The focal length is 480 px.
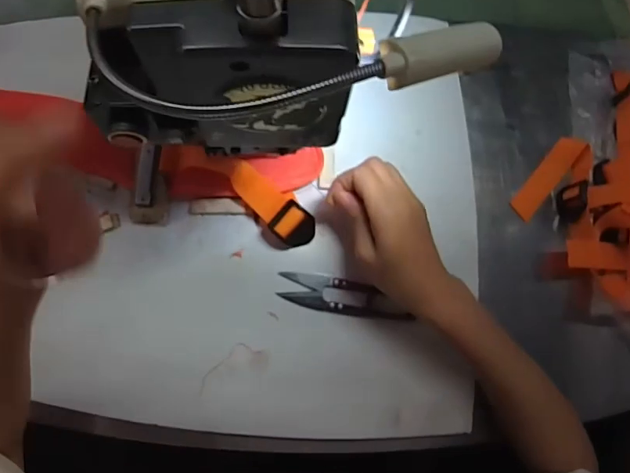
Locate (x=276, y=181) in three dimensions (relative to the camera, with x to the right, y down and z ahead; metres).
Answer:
(-0.032, -0.047, 0.404)

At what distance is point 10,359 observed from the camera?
9.36 inches

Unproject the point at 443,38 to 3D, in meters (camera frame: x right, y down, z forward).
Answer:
(0.063, -0.087, 0.204)

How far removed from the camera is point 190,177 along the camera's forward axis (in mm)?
402

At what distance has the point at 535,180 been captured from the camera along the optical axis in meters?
0.444

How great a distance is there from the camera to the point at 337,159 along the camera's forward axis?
428 millimetres

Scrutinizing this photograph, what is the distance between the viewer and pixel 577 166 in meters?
0.439

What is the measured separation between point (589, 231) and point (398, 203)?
0.732 ft

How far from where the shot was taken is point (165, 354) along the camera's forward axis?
381 mm

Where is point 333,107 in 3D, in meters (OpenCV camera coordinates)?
(0.011, -0.067, 0.249)

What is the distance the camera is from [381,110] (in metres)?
0.436

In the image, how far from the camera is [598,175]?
438 mm

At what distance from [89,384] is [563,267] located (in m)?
0.435

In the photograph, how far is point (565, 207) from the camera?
1.415 feet
